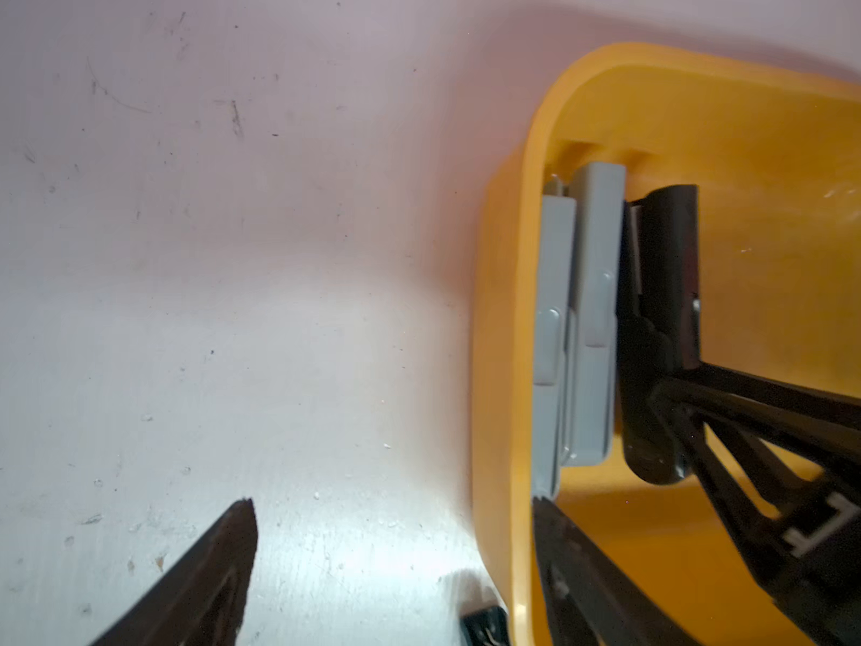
Teleop check: in the wrist view, should I jog up or down to line up with the shallow yellow plastic tray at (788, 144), and how far? -> 0.078 meters up
Along the approach direction, how far must the gripper still advance to reach the shallow yellow plastic tray? -> approximately 0.147 meters
To get my fingers lined up with the shallow yellow plastic tray, which way and how far do I move sideways? -> 0.213 meters right
